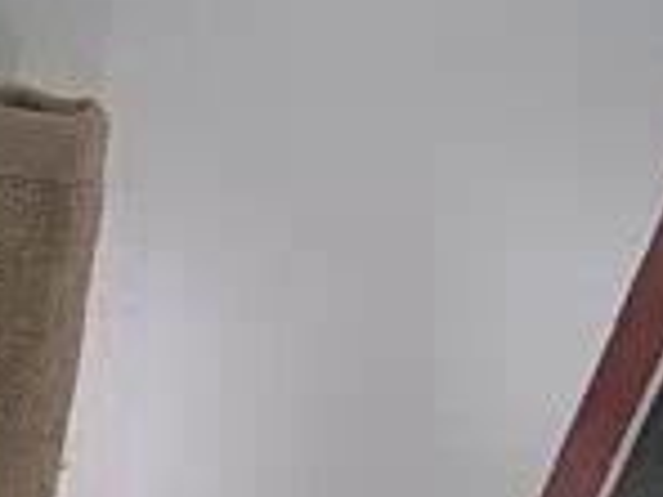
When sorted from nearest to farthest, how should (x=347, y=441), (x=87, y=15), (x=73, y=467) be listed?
1. (x=87, y=15)
2. (x=73, y=467)
3. (x=347, y=441)

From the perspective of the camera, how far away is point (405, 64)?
0.34 m

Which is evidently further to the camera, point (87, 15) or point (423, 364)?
point (423, 364)

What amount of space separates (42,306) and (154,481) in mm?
117

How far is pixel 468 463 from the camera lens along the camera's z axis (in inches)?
19.85

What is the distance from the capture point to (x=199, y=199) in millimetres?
294

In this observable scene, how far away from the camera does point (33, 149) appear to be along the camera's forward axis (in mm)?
215

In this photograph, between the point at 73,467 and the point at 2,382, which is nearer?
the point at 2,382

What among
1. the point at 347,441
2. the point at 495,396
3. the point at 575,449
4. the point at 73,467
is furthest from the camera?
the point at 575,449

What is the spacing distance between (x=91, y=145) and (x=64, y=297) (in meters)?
0.04

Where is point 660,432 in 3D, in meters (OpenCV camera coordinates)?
(1.093, 0.631, 3.455)

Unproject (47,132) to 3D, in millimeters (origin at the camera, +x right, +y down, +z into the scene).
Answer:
(-64, -26, 215)

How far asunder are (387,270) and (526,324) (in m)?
0.13

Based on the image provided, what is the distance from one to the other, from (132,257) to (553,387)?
31.4 centimetres

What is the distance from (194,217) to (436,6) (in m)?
0.11

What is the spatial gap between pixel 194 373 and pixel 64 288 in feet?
0.31

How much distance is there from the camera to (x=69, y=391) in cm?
25.4

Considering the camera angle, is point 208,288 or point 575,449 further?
point 575,449

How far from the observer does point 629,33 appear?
0.44 meters

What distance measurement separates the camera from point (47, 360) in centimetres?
24.5

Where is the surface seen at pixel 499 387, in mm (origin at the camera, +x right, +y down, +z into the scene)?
(80, 69, 490)

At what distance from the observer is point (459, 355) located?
1.470 feet

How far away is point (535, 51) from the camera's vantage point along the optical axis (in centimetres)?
39.1
